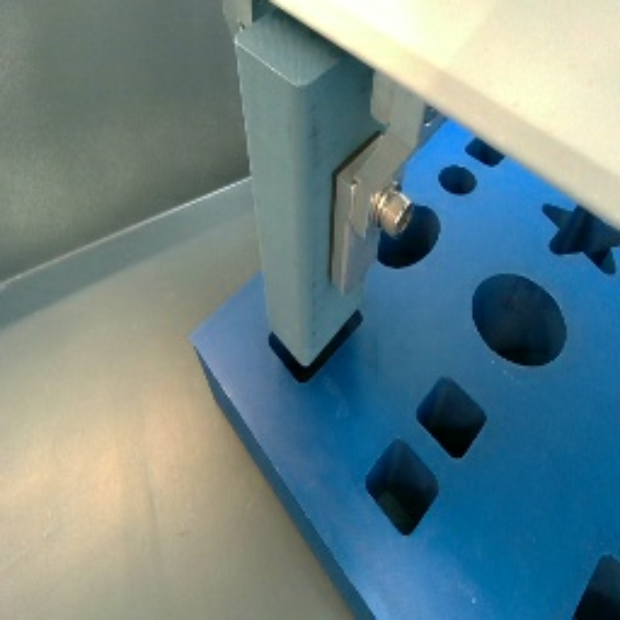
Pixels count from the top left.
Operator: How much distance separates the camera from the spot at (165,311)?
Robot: 27 cm
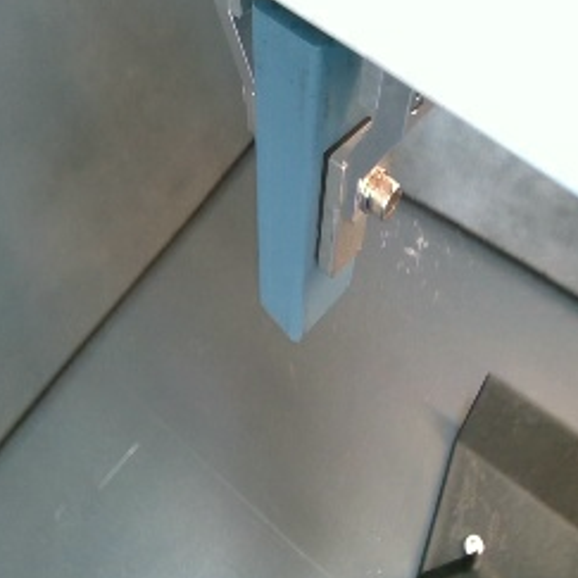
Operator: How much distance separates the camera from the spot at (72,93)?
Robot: 26 cm
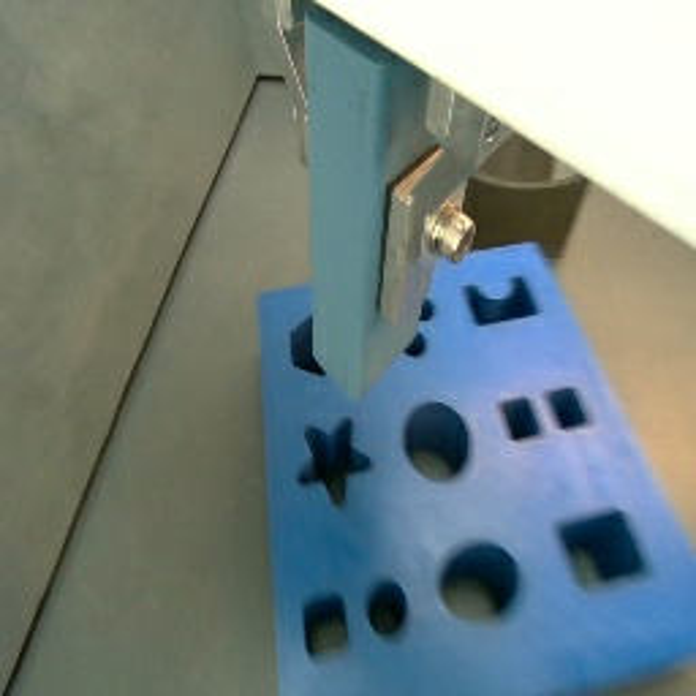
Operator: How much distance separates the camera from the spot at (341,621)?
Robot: 26 cm
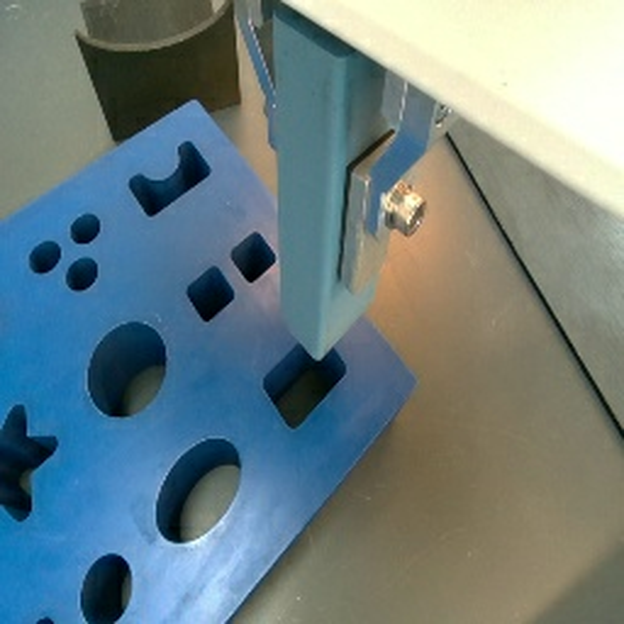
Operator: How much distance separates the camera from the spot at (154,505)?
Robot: 19 cm
